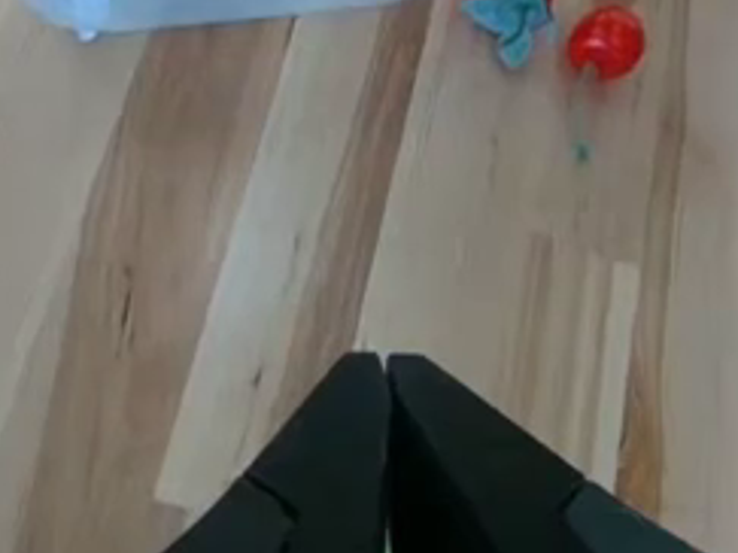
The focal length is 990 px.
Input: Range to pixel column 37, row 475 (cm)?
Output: Close to 25.5 cm.
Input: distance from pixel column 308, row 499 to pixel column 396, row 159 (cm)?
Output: I'd say 24.8 cm.
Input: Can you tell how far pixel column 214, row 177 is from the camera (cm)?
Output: That's 29.4 cm.
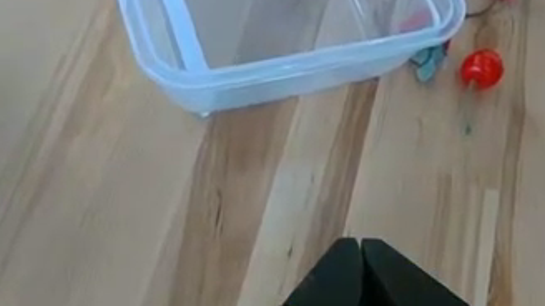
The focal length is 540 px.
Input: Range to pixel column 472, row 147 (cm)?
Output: Close to 31.8 cm.
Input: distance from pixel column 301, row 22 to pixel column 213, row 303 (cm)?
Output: I'd say 17.5 cm.
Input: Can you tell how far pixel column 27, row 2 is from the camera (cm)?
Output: That's 31.1 cm.
